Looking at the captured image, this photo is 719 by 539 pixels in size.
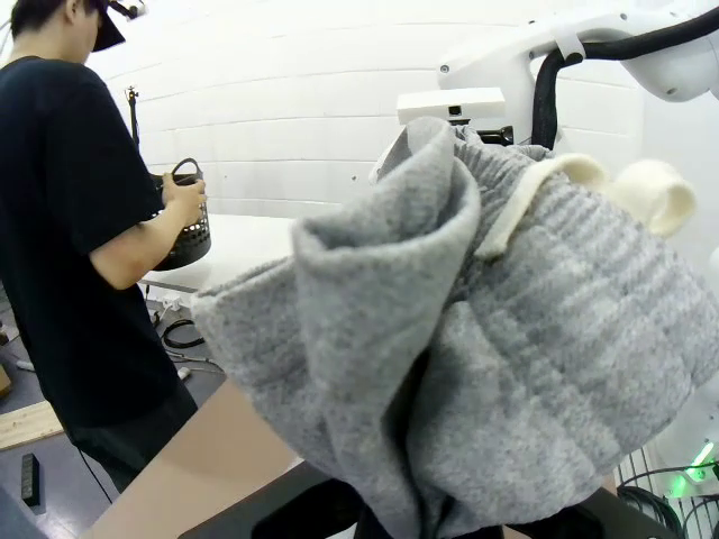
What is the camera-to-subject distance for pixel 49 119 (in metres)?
0.398

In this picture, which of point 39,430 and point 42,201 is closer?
point 42,201

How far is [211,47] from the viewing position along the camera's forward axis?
5.616ft

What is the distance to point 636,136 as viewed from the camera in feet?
4.296

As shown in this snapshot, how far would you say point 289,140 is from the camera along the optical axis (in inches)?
70.30

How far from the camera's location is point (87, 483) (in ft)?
4.391

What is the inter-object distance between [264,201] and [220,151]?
0.360m

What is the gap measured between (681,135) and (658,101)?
6.70 inches

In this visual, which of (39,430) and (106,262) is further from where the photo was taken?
(39,430)

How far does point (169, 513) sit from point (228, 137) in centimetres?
183.3

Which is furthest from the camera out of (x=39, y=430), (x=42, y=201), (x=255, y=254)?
(x=39, y=430)

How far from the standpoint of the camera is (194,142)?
1.954 m

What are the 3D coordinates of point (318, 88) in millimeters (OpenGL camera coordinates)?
(-175, 820, -1651)

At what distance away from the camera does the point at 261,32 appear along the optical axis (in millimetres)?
1614

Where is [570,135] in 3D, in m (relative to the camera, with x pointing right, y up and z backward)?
(0.848, 0.561, -1.413)

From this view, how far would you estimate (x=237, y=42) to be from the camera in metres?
1.664

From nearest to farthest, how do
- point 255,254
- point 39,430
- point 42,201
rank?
point 42,201 < point 255,254 < point 39,430

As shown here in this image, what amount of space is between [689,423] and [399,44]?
5.250 feet

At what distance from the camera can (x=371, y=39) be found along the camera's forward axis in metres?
1.500

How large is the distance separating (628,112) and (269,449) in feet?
5.534

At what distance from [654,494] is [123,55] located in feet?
9.387

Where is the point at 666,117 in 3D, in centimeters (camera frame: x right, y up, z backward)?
(125.1, 64.1, -122.0)

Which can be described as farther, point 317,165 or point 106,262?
point 317,165
